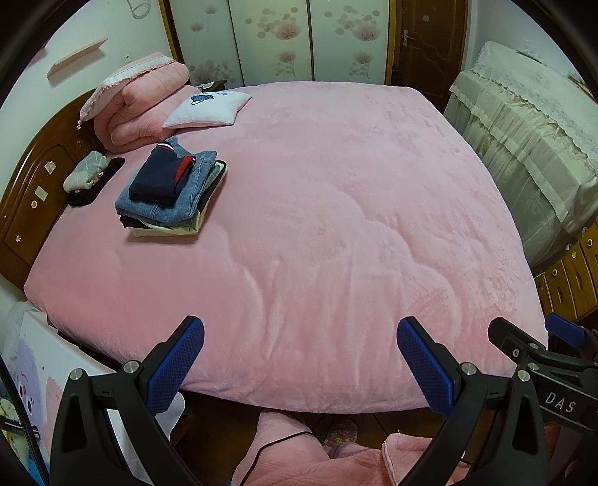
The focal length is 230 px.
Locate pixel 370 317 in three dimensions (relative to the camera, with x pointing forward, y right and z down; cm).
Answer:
(41.1, 13.8, 12.1)

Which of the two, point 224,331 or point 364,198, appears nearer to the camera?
point 224,331

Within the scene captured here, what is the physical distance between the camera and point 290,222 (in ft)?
1.811

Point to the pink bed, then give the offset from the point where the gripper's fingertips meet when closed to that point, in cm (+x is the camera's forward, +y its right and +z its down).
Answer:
(336,209), offset (43.3, 9.8, -14.3)

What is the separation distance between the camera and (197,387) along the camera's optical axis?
1.248 feet

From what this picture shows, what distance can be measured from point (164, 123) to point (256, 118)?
0.482m

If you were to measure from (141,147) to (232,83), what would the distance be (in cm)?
135.0

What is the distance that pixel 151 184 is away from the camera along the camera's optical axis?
467 mm

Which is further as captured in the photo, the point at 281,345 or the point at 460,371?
the point at 281,345

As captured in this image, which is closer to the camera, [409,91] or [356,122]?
[356,122]

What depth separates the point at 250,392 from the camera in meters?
0.372

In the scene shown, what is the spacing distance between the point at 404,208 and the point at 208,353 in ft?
1.872

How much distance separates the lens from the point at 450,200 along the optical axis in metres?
0.547

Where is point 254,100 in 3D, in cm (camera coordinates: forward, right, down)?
(108.4, -24.4, -87.1)

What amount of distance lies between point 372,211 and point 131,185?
61.4cm

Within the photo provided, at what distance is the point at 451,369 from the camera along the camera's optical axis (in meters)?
0.065

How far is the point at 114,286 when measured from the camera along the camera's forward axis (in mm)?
487

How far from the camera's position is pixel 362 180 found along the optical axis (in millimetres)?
616
